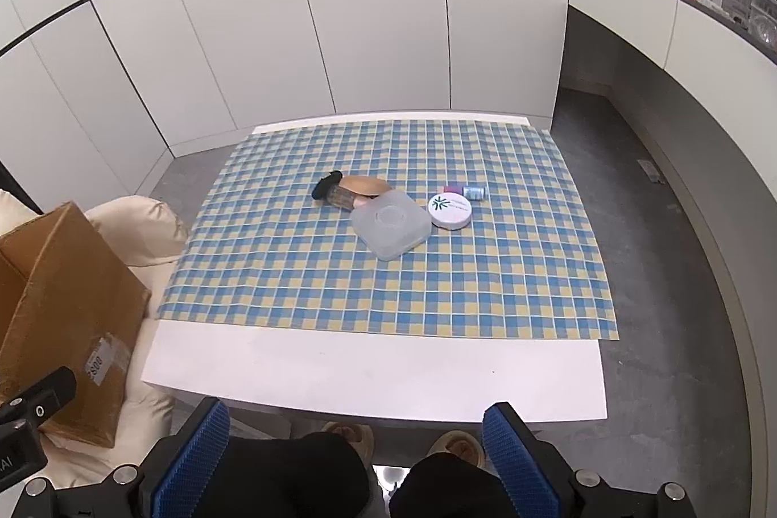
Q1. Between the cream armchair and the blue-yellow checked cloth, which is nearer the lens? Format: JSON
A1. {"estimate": "blue-yellow checked cloth"}

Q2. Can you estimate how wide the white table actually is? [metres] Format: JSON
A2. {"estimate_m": 0.088}

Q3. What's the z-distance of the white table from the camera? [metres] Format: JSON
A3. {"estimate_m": 0.343}

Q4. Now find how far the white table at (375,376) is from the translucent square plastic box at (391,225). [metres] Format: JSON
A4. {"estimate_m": 0.178}

